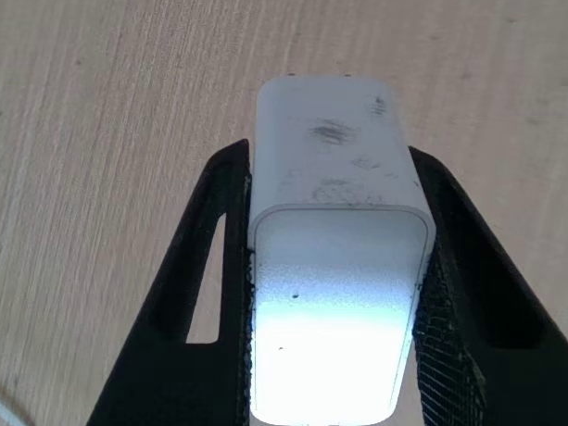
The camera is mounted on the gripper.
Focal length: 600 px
Prompt: From the camera, how far is the point at [86, 85]? A rough figure will do.
Response: 27 centimetres

Prompt: From the camera, how far is the point at [421, 223]? A rough figure will do.
Response: 10 centimetres

Prompt: From the camera, how far is the point at [423, 128]? A rough figure will do.
Response: 26 centimetres

